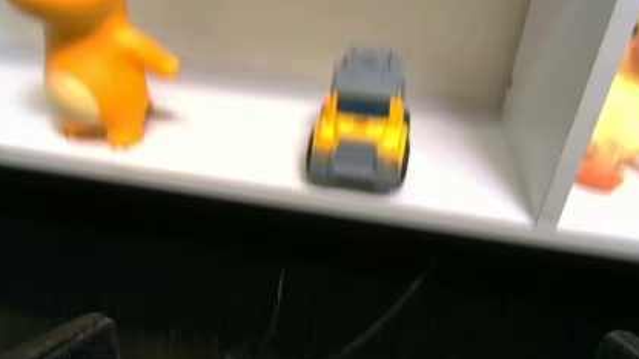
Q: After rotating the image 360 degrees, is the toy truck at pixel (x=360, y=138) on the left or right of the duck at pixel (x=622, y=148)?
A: left
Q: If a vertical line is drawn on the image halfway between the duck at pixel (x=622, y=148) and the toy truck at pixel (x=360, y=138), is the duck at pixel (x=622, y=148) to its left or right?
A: right
